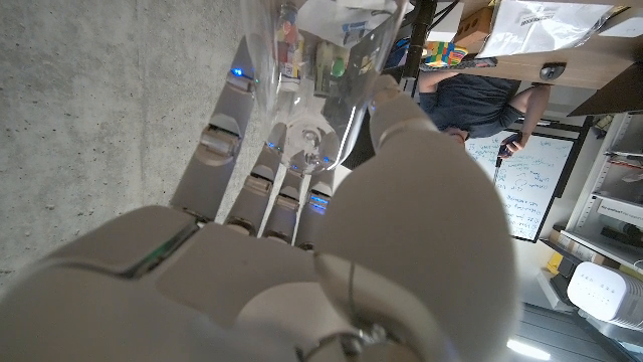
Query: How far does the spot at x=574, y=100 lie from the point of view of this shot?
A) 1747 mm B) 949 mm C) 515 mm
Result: A
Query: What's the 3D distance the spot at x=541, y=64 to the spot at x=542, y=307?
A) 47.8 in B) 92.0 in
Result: B
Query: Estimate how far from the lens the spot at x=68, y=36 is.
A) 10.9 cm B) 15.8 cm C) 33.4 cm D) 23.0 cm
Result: C
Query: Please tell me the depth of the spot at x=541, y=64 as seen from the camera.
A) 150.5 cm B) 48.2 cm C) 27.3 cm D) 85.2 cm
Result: D
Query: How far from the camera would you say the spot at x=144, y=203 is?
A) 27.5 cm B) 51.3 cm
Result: B
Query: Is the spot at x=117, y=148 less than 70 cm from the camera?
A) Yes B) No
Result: A
